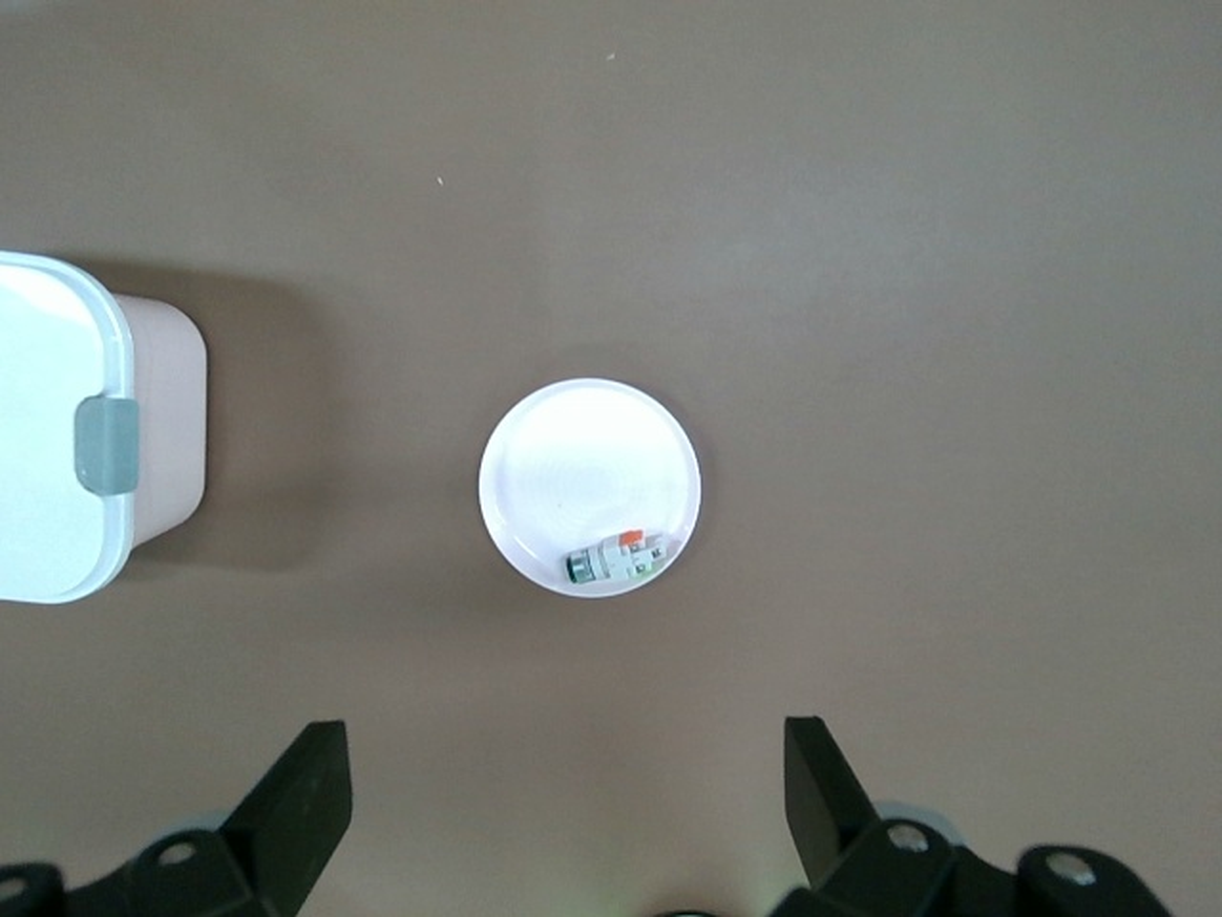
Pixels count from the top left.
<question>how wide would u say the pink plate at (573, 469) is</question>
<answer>18.4 centimeters.</answer>
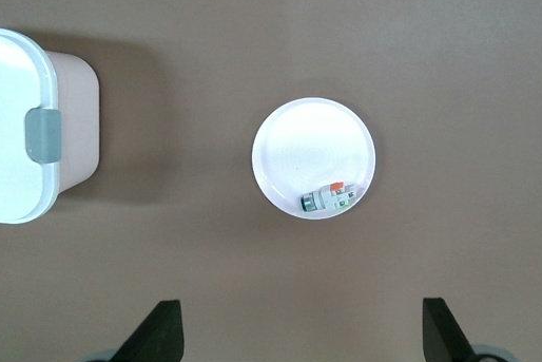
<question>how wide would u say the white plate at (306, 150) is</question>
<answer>18.4 centimeters.</answer>
